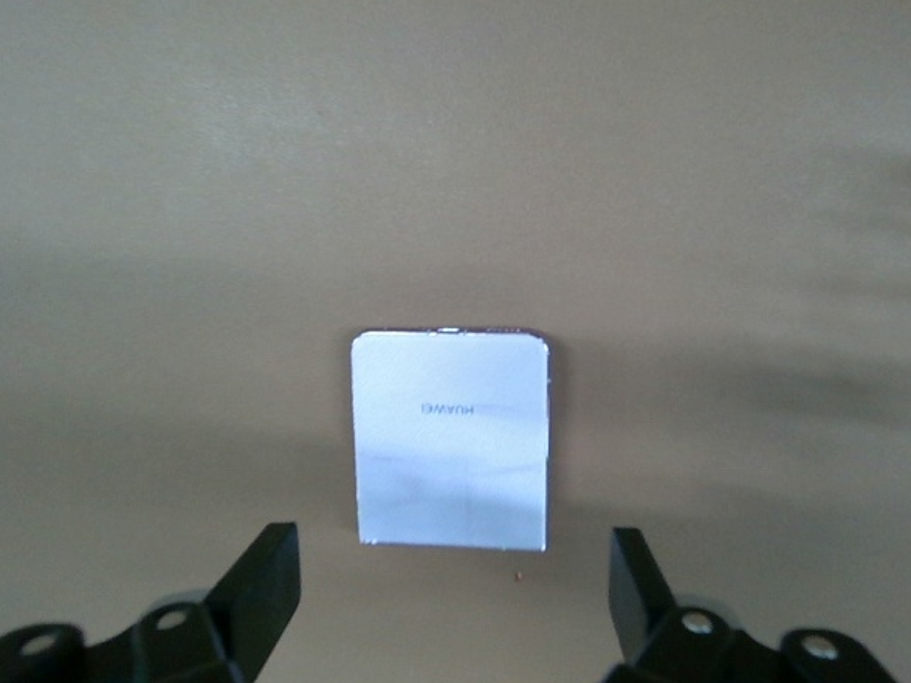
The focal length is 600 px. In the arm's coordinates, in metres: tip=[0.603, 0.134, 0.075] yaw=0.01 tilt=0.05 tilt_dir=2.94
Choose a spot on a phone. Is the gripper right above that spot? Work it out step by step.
Phone: pixel (450, 400)
Going straight down, the gripper lands at: (478, 467)
Offset right in the picture ≈ -0.011 m
Offset up in the picture ≈ 0.026 m
Picture right, in the arm's axes = (cos(yaw), sin(yaw)) = (cos(0.01), sin(0.01)) = (1.000, 0.010)
Picture up, in the arm's axes = (-sin(yaw), cos(yaw)) = (-0.010, 1.000)
Move = offset right * picture right + offset up * picture up = -0.011 * (1.000, 0.010) + 0.026 * (-0.010, 1.000) = (-0.011, 0.026) m
New position = tip + move = (0.603, 0.134) + (-0.011, 0.026) = (0.592, 0.160) m
Distance to move = sqrt((-0.011)^2 + 0.026^2) = 0.028 m
Lined up (within 0.02 m)? 0.028 >= 0.02, so no
